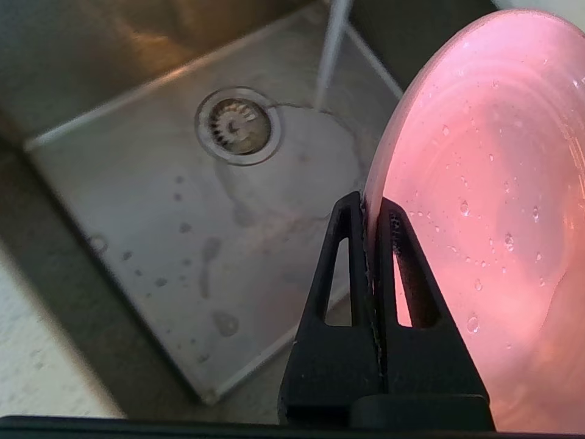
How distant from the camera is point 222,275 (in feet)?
1.651

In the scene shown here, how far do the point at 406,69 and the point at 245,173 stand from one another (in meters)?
0.274

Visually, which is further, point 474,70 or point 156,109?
point 156,109

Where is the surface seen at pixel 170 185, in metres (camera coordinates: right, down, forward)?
(-0.154, -0.043, 0.523)

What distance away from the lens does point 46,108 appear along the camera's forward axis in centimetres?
47.9

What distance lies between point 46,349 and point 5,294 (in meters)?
0.043

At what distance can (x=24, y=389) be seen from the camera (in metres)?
0.252

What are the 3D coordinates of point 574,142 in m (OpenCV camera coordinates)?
(0.143, -0.039, 0.191)

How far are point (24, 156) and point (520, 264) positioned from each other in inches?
20.82

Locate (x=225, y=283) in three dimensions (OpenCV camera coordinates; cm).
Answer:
(-8.1, 7.8, 50.1)

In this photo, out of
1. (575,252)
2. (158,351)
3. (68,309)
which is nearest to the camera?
(575,252)

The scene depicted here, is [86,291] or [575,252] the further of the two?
[86,291]

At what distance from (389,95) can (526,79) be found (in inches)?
17.61

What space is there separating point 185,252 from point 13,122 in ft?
0.761

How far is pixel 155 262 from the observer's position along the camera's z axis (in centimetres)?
49.5

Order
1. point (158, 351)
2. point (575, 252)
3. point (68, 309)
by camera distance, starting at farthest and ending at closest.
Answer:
point (158, 351)
point (68, 309)
point (575, 252)

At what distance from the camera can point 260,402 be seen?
45.7cm

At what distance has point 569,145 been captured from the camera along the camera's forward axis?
0.629 feet

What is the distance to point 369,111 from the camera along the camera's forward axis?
1.946ft

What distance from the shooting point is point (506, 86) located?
17.2 cm

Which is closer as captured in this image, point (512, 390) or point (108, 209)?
point (512, 390)

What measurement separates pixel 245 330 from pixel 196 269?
0.096 m

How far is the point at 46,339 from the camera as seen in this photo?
10.26 inches
